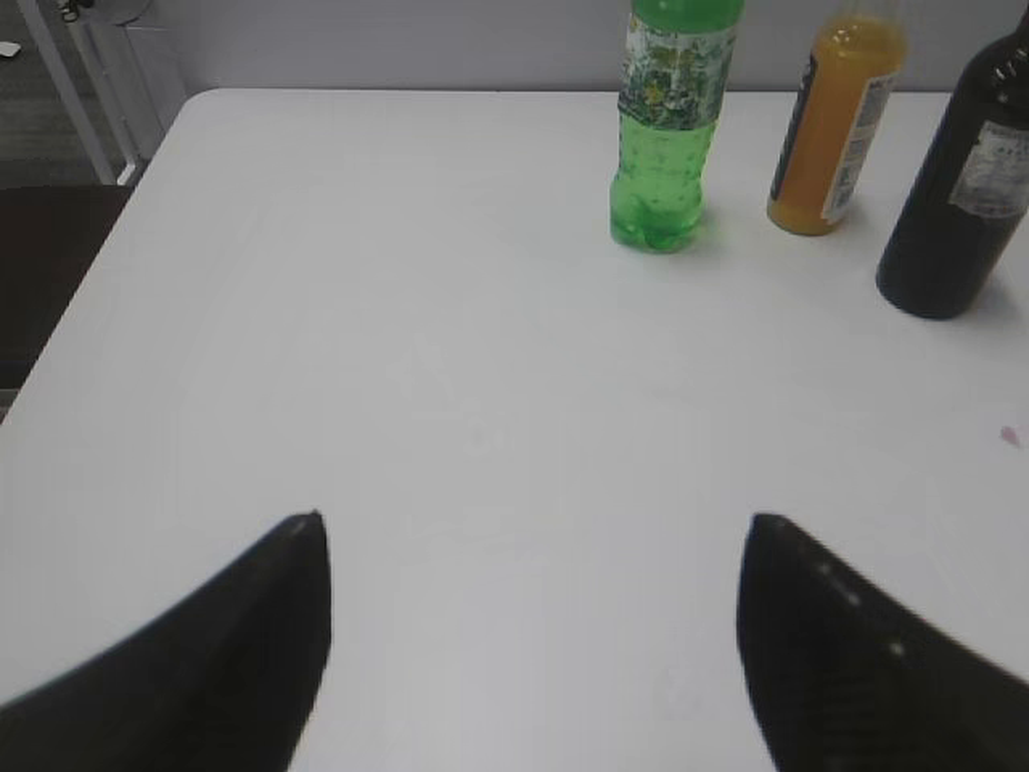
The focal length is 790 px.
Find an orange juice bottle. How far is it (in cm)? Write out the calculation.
Position in the image: (859, 52)
Edges: (797, 97), (877, 128)
Span in pixels = √((877 − 797)² + (128 − 97)²) = 86 px
True span ≈ 4.7 cm
Distance from the camera = focal length × true span / span in pixels = 790 × 4.7 / 86 = 43.2 cm
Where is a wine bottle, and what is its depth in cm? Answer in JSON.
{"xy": [967, 205], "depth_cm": 39.3}
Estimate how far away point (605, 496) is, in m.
0.363
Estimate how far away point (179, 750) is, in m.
0.072
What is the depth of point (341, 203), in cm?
51.5
